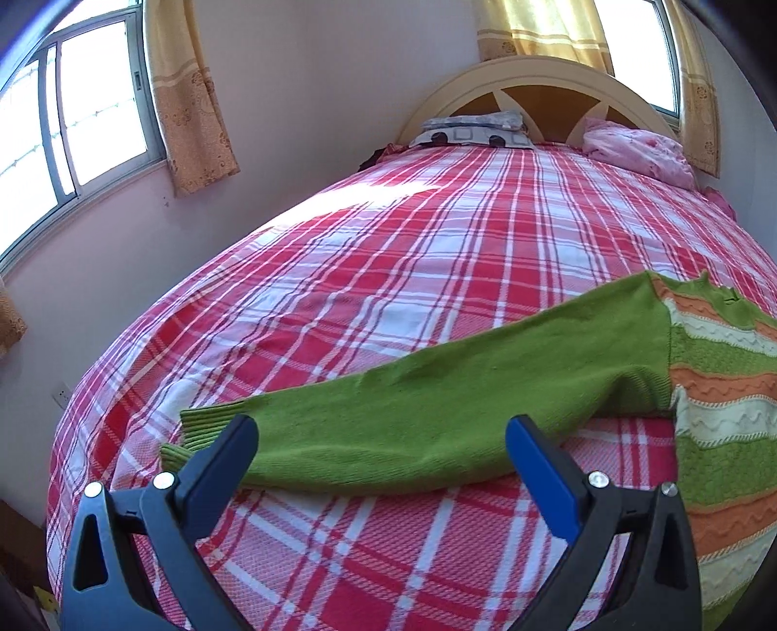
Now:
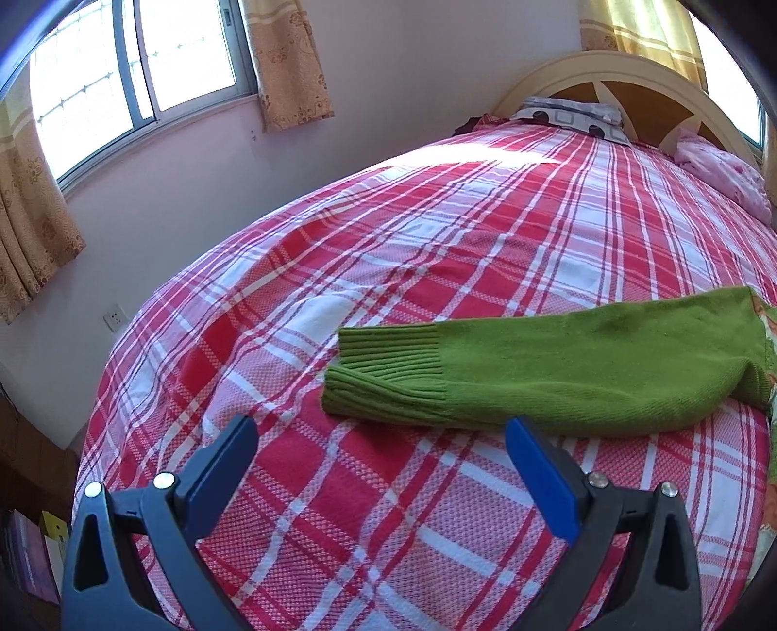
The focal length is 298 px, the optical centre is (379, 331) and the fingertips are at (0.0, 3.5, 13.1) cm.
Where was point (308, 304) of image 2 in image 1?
[171, 388]
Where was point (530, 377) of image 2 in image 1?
[311, 442]
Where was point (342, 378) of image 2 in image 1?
[169, 452]
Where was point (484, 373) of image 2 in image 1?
[271, 441]
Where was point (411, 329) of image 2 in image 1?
[227, 406]
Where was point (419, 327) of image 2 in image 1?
[233, 404]
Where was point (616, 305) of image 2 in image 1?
[430, 348]
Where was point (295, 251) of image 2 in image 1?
[170, 338]
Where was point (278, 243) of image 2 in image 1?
[155, 333]
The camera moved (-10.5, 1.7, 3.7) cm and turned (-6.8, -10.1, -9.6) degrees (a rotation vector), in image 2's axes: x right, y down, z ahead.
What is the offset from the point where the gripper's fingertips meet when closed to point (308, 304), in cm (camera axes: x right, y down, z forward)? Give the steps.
Same point in image 1: (171, 388)
Lens distortion: too large to triangulate
Depth by eye ~ 23.5 cm
Right of the camera ~ -5.8 cm
Down from the camera ~ -2.2 cm
Offset = (right, down, depth) - fingertips = (-5.8, -2.2, 23.5) - (0.0, 3.5, 13.1) = (-5.8, -5.7, 10.4) cm
Between the fingers? no
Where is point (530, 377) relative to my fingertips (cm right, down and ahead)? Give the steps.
Same point in image 1: (311, 442)
Lens distortion: too large to triangulate
Depth by eye ~ 15.0 cm
Right of the camera ~ 8.4 cm
Down from the camera ~ 2.6 cm
Offset = (right, down, depth) - fingertips = (8.4, 2.6, 15.0) - (0.0, 3.5, 13.1) = (8.4, -0.9, 1.9) cm
Between the fingers? no
